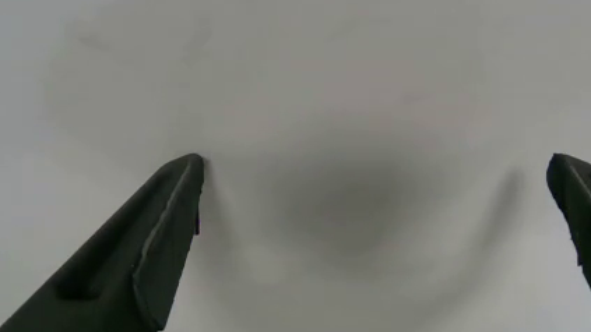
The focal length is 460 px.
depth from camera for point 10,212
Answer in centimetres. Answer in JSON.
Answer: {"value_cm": 14.9}
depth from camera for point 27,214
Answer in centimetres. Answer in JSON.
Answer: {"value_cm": 15.0}
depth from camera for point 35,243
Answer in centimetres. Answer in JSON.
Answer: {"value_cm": 15.9}
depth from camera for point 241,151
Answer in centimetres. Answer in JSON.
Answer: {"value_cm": 13.8}
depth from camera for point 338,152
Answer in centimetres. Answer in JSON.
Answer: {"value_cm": 14.0}
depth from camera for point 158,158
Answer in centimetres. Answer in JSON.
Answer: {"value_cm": 13.6}
